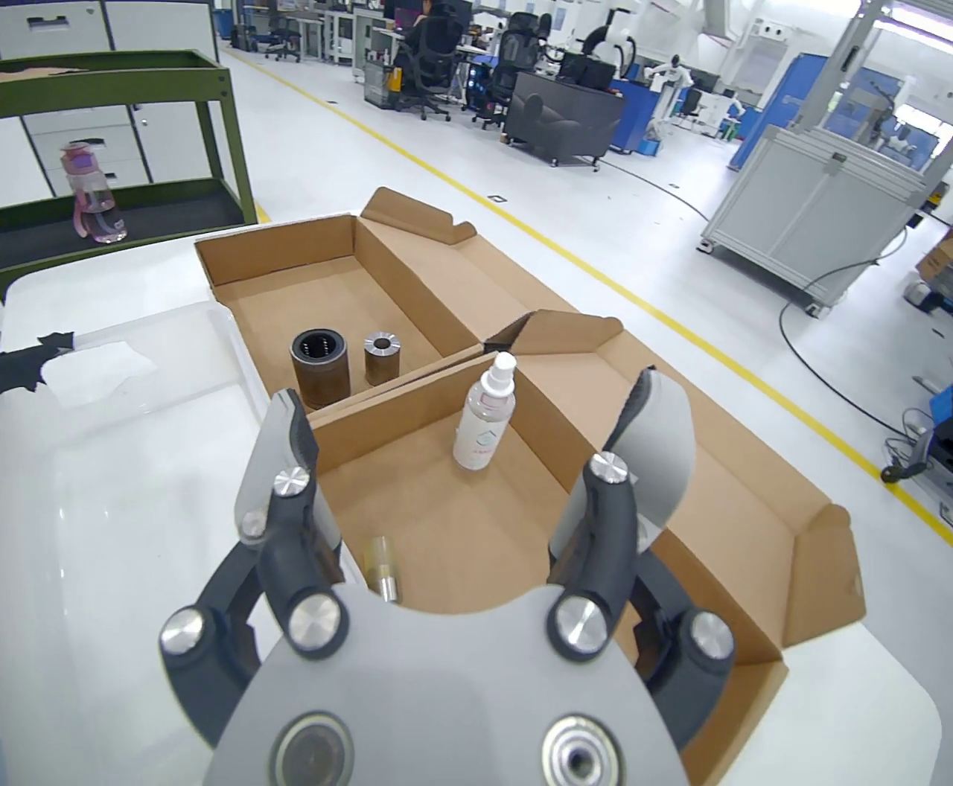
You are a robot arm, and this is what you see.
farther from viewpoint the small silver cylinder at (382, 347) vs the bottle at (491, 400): small silver cylinder
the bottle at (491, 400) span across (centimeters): 3.9
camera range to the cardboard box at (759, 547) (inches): 12.3
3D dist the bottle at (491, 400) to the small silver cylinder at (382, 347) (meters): 0.169
